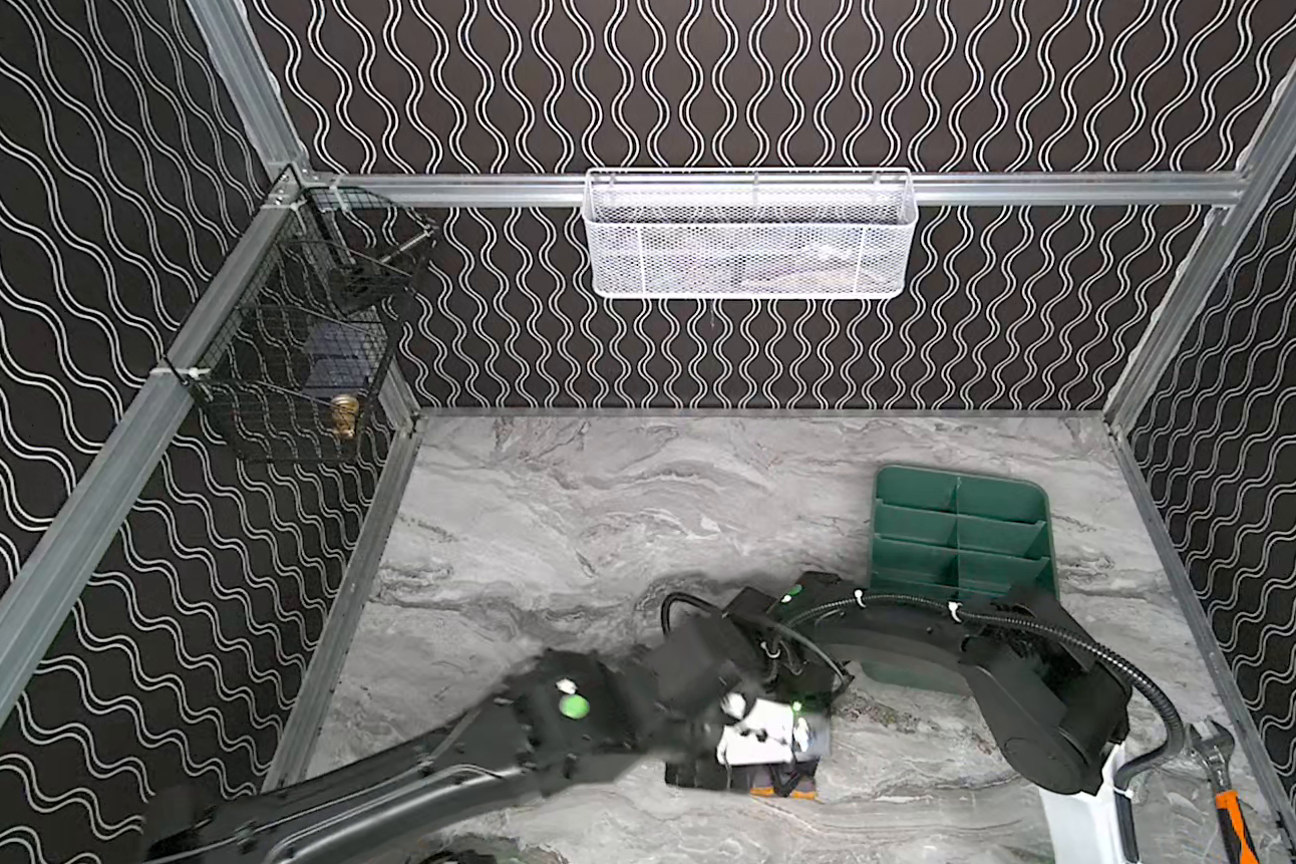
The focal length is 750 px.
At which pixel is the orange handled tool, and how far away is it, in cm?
(1233, 822), 82.2 cm
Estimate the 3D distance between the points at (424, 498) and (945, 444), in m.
0.816
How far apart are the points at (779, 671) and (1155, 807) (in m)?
0.490
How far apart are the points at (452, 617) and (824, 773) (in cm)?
52.1
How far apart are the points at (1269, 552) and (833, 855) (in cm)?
64.3
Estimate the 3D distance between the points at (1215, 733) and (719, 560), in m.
0.645
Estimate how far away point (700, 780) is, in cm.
62.1
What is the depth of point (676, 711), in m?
0.519
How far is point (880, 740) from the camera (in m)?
0.897
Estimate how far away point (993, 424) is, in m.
1.220
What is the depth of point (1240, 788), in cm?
85.4
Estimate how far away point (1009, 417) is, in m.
1.232
